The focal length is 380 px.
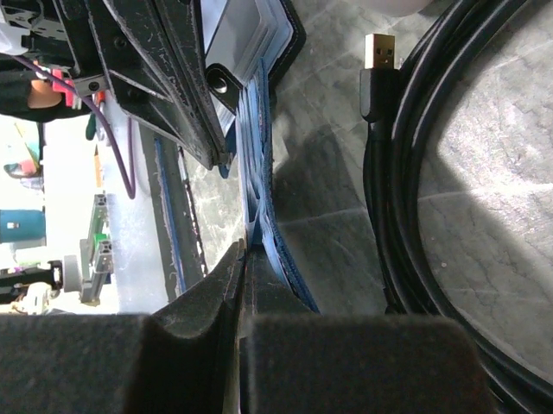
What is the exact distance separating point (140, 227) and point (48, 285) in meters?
0.643

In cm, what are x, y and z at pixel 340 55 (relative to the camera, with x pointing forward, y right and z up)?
(18.4, 3.1, 7.4)

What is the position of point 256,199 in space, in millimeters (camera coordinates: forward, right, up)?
(132, -7, 3)

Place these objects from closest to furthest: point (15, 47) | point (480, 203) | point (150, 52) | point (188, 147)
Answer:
point (480, 203)
point (150, 52)
point (188, 147)
point (15, 47)

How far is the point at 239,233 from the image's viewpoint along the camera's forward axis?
0.923 ft

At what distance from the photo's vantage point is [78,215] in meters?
2.664

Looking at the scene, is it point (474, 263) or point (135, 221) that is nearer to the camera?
point (474, 263)

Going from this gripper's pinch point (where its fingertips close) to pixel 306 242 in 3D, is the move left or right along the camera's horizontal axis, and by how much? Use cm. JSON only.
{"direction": "right", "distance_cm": 2.8}

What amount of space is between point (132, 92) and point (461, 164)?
0.566 ft

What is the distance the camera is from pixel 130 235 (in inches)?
24.89

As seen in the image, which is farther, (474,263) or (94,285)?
(94,285)

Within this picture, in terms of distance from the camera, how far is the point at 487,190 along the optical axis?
0.414 feet

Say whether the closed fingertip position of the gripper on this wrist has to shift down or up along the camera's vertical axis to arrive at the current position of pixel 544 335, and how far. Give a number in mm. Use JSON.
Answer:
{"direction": "down", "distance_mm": 20}

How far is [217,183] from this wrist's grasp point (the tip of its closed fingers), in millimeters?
173

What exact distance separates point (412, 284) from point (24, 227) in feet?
9.554

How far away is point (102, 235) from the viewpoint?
911 mm

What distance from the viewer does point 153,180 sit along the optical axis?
18.81 inches

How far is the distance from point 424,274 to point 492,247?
0.023 m

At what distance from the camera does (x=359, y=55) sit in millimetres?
174

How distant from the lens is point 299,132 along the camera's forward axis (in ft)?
0.704

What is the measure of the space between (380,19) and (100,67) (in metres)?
0.153

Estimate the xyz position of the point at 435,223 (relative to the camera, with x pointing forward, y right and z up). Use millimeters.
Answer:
(143, 59, -6)

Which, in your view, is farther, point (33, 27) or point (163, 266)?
point (163, 266)

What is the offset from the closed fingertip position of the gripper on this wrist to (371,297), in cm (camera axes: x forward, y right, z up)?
(2.3, 5.4, -2.3)

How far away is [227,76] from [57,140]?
314.5 cm

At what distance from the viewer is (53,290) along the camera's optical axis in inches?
40.28

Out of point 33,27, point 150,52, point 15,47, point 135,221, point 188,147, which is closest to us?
point 150,52
